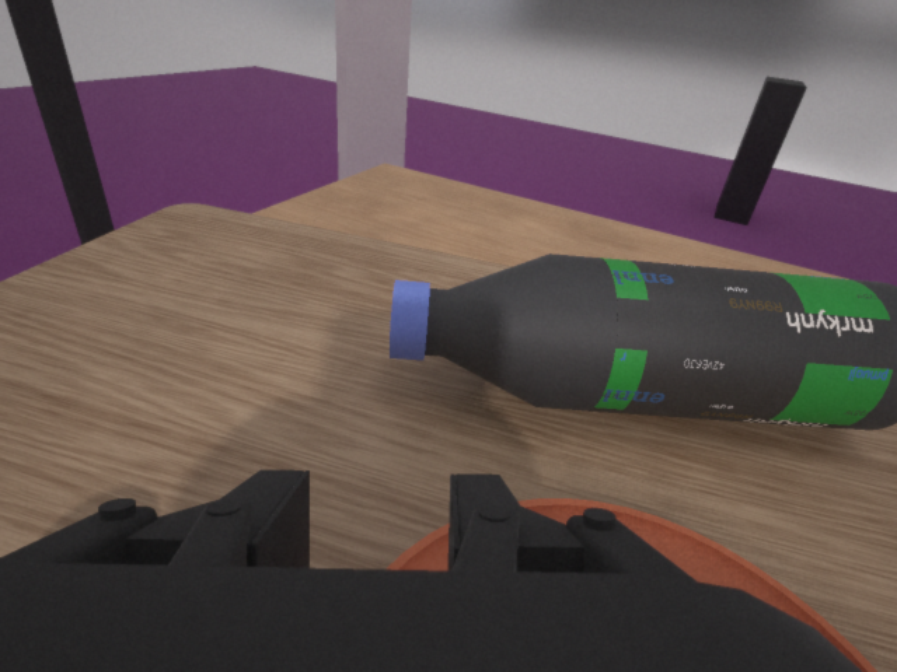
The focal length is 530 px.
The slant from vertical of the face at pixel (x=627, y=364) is 14°.
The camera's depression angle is 33°.
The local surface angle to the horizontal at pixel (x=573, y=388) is 82°.
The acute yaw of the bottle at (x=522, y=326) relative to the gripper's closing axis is 0°.
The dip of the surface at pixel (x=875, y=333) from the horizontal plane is 42°.
